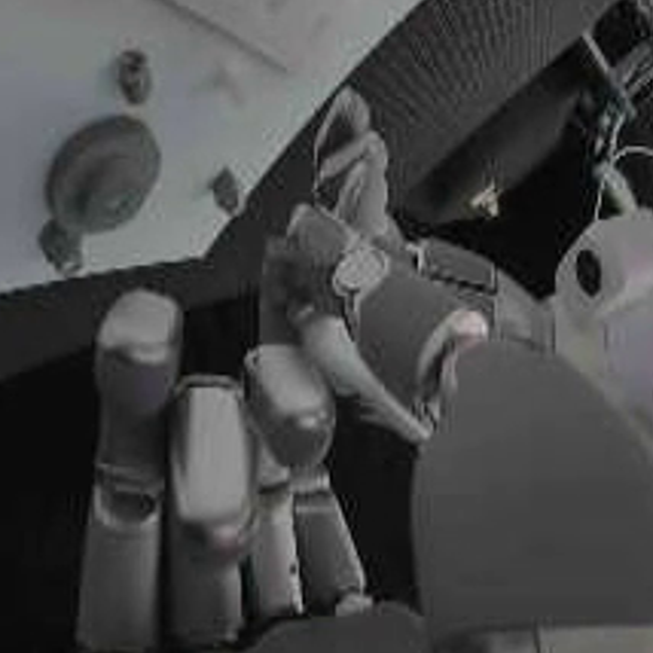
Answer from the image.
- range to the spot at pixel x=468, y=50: 36.2 cm.
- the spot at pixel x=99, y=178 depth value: 17.6 cm.
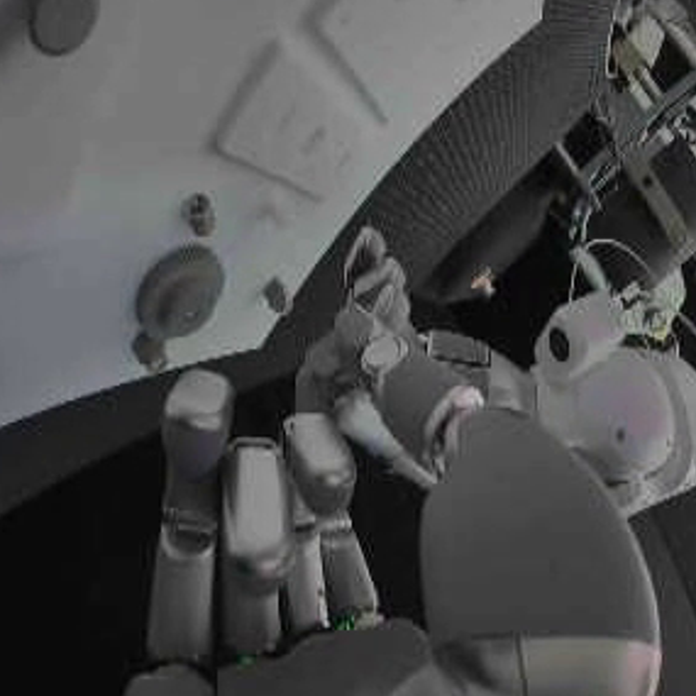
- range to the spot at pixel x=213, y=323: 27.4 cm.
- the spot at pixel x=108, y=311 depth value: 17.0 cm.
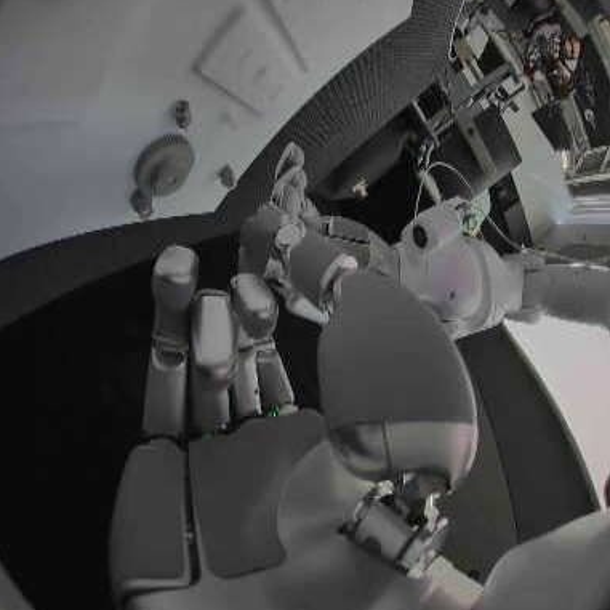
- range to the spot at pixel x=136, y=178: 14.4 cm.
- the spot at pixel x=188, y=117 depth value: 13.0 cm.
